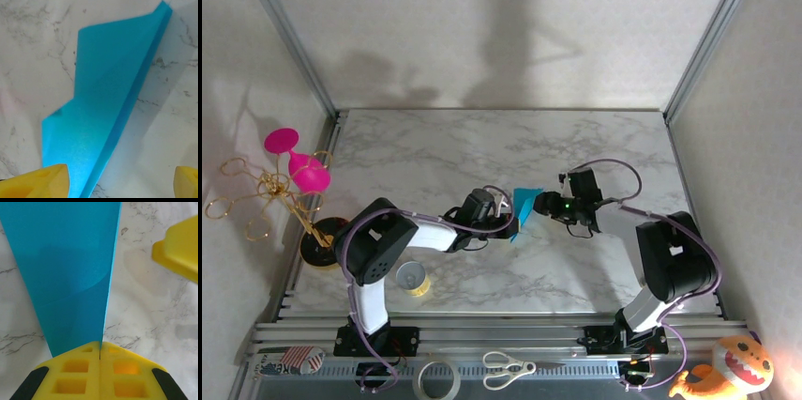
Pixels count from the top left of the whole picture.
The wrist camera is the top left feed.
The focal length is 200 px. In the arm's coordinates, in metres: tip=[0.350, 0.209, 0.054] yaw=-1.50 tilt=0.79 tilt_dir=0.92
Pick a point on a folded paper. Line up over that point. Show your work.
Folded paper: at (105, 111)
Going straight down, the gripper lands at: (162, 158)
Gap right in the picture: about -0.044 m
Gap up in the picture: about 0.028 m
Picture right, in the arm's axes = (cos(yaw), sin(yaw)) = (cos(-1.50), sin(-1.50)) = (0.071, -0.997)
Picture up, in the arm's axes = (-sin(yaw), cos(yaw)) = (0.997, 0.071)
Move = gap right * picture right + gap up * picture up = -0.044 * (0.071, -0.997) + 0.028 * (0.997, 0.071) = (0.025, 0.046) m
Target = tip + move = (0.350, 0.209) + (0.025, 0.046) = (0.375, 0.255) m
Length of the move = sqrt(0.025^2 + 0.046^2) = 0.052 m
Lined up before the move (within 0.02 m)? 0.052 >= 0.02, so no
